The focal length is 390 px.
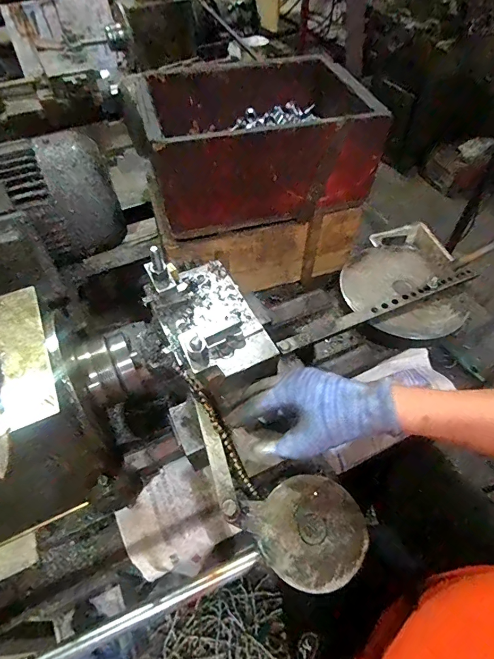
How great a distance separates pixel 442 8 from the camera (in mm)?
1640

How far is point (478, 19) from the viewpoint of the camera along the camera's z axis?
1.355m

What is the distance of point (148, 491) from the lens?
527 mm

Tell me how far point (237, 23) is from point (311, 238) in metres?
0.912

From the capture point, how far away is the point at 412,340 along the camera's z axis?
0.539 metres

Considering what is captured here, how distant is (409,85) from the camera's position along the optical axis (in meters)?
1.966

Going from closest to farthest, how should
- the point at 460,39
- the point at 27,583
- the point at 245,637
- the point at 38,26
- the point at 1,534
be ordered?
the point at 1,534 → the point at 27,583 → the point at 245,637 → the point at 460,39 → the point at 38,26

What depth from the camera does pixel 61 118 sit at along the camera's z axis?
3.353 feet

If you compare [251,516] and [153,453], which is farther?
[153,453]

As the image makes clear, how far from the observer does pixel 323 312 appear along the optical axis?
61.2 centimetres

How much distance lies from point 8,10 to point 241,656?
2.939 m

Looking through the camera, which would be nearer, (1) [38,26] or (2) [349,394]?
(2) [349,394]

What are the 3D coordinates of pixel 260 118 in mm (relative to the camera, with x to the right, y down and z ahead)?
(24, -382, 698)

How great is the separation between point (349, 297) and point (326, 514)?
0.313m

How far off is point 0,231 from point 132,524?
0.430 meters

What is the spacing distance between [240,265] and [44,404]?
451 millimetres

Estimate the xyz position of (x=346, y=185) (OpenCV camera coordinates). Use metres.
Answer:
(0.164, -0.237, 0.636)

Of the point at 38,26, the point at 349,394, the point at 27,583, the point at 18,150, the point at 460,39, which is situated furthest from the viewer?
the point at 38,26

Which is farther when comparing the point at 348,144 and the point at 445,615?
the point at 348,144

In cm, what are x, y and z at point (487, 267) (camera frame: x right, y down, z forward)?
(112.6, -29.2, 181.0)

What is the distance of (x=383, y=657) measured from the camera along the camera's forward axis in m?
0.401

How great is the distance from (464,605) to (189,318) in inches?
16.22

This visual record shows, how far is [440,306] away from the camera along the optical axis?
1.871 feet
